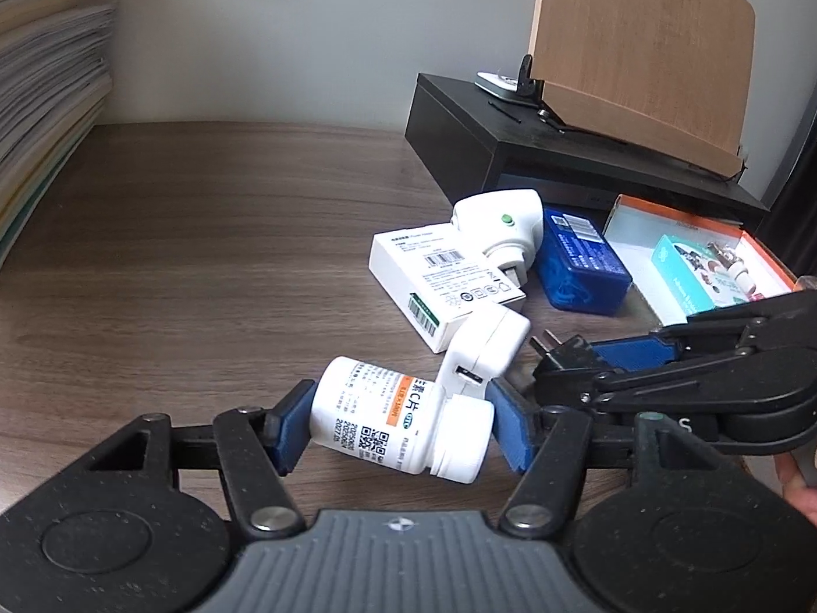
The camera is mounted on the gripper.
The range from the camera to the blue box at [581, 273] is 10.5 inches.
The white bottle at [397, 421] is roughly 1.2 inches across.
The actual length of the white bottle at [397, 421] is close to 2.2 inches.
Comparing the white bottle at [397, 421] and the white plug adapter at [487, 342], the smaller distance from the camera belongs to the white bottle.
